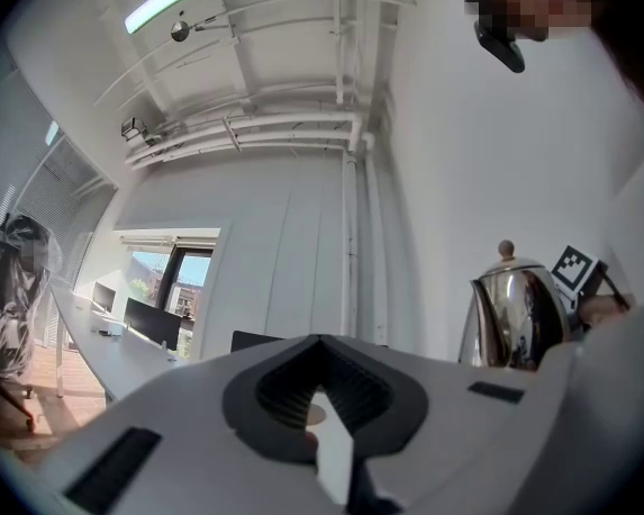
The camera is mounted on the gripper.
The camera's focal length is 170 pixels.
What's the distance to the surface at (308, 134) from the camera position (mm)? About 1451mm from the camera.
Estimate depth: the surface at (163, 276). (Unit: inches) Depth: 55.3in.
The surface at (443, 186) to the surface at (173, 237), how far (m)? They're about 2.430m apart.
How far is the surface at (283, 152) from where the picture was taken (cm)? 172.5cm.
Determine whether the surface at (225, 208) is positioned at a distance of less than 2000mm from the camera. Yep
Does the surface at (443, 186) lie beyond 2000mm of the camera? Nope
